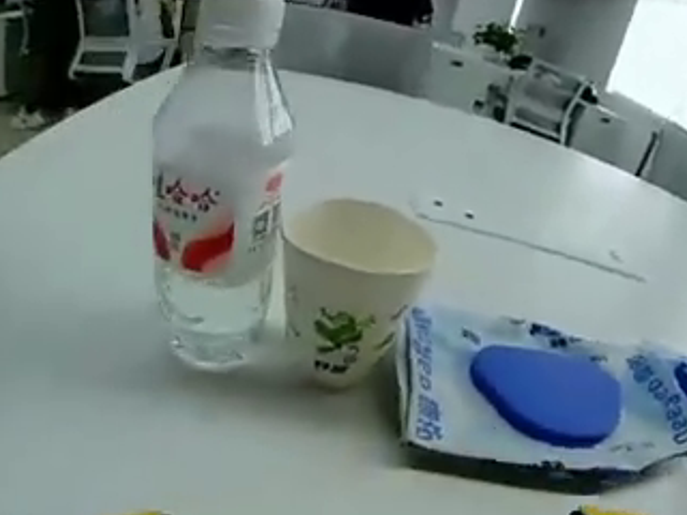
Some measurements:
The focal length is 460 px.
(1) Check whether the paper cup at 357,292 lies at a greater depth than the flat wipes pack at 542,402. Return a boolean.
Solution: false
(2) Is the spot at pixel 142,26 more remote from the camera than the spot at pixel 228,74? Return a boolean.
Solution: true
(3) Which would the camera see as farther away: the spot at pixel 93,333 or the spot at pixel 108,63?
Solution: the spot at pixel 108,63
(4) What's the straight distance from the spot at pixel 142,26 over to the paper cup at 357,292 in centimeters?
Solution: approx. 260.0 cm
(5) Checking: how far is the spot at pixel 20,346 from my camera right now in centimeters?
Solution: approx. 20.4 cm
